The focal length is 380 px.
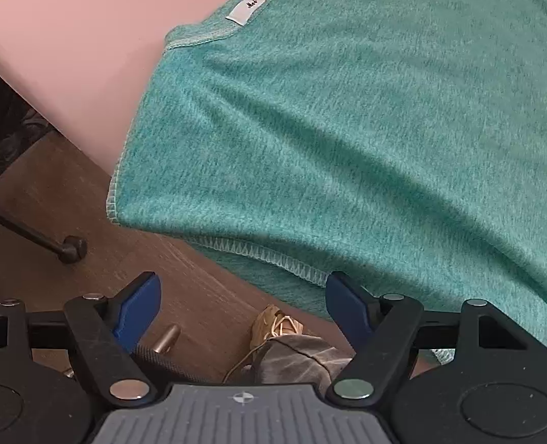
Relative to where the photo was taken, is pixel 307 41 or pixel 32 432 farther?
pixel 307 41

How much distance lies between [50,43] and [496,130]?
295 mm

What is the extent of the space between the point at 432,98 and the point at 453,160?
1.59 inches

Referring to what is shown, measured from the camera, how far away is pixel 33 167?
901mm

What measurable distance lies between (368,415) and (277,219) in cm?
12.8

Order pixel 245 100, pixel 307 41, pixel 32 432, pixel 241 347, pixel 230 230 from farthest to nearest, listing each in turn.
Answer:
pixel 241 347, pixel 307 41, pixel 245 100, pixel 230 230, pixel 32 432

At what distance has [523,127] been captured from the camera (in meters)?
0.212

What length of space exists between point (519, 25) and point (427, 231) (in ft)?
0.704

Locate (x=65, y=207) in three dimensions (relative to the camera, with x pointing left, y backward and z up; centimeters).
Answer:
(54.2, -88.9, 3.1)

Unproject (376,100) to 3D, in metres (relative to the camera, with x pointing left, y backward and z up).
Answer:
(-0.059, -0.201, 0.067)

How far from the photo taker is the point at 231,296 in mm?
886

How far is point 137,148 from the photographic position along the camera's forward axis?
0.167m

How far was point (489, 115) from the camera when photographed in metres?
0.210

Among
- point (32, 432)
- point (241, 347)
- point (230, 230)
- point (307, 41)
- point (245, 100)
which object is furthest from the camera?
point (241, 347)

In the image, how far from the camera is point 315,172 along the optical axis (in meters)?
0.182

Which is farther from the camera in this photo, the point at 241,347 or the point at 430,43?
the point at 241,347

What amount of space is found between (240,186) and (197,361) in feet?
2.504

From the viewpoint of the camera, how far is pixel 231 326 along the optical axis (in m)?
0.868

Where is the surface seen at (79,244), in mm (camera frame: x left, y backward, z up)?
(465, -834, -63)

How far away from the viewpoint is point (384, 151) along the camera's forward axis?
185 mm

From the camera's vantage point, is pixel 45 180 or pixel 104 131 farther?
pixel 45 180

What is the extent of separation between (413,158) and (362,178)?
0.116ft

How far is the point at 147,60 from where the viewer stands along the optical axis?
20.0cm
